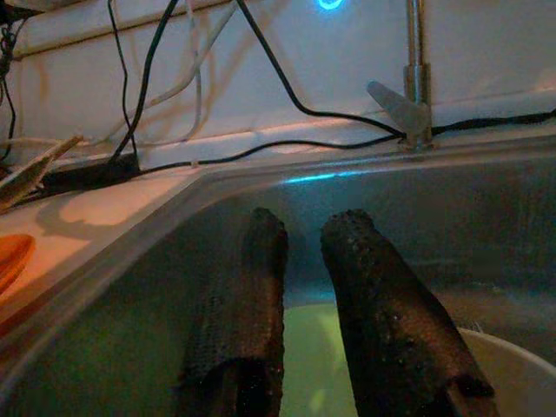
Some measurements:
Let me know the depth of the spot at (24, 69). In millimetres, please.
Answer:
521 mm or so.
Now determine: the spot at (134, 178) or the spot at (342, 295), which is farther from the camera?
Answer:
The spot at (134, 178) is the more distant one.
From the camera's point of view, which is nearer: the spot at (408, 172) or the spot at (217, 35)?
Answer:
The closer one is the spot at (408, 172).
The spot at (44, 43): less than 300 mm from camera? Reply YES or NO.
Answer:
NO
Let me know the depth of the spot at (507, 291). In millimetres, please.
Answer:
Depth: 361 mm.
